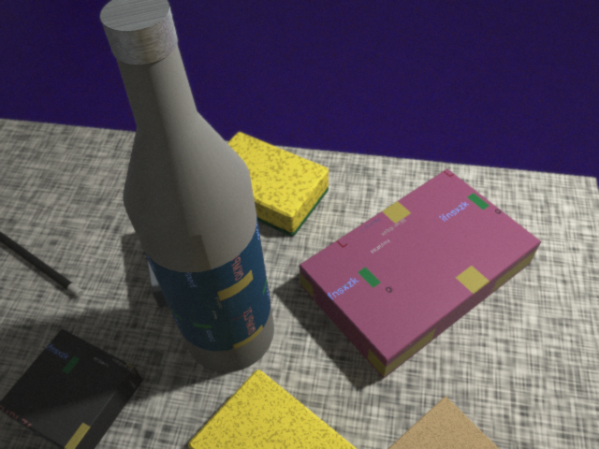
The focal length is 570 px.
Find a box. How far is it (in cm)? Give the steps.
Pixel: (416, 268)
Opposite edges: (336, 326), (492, 203)
Span in pixels = √((492 - 336)² + (326 - 203)²) = 199 px
Actual span ≈ 18.0 cm
Distance from the camera = focal length · actual span / span in pixels = 570 · 18.0 / 199 = 51.6 cm
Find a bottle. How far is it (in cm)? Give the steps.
Pixel: (189, 197)
Opposite edges: (123, 194), (249, 173)
Span in pixels = √((249 - 123)² + (194 - 173)²) = 128 px
Actual span ≈ 7.3 cm
Distance from the camera = focal length · actual span / span in pixels = 570 · 7.3 / 128 = 32.5 cm
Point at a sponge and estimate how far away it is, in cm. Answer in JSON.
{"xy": [281, 183], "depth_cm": 54.1}
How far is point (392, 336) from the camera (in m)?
0.437
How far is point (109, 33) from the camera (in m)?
0.243
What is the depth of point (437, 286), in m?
0.462
